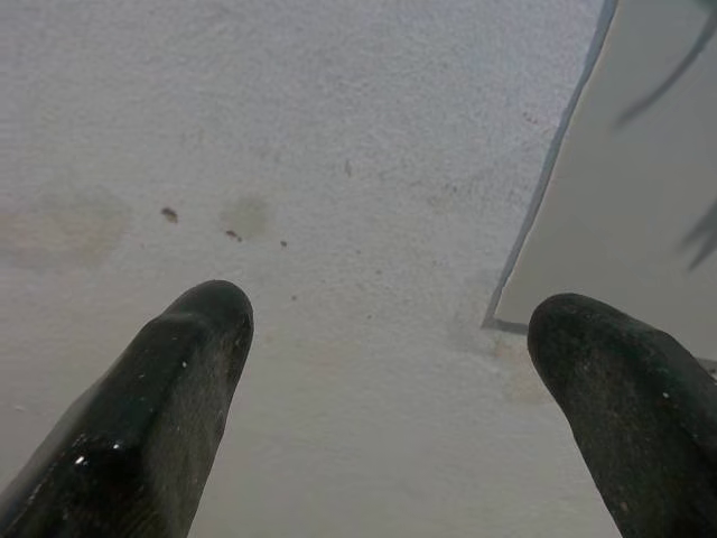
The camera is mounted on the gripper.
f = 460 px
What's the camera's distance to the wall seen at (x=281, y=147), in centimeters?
I'd estimate 22.5cm.
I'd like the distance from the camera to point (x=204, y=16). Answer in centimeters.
I'd estimate 19.9cm.
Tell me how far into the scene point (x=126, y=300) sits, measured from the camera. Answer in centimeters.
About 26.7cm from the camera.
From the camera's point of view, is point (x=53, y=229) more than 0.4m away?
no
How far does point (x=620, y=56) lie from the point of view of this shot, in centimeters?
Point (x=620, y=56) sits about 20.2cm away.
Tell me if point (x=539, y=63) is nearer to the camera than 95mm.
no
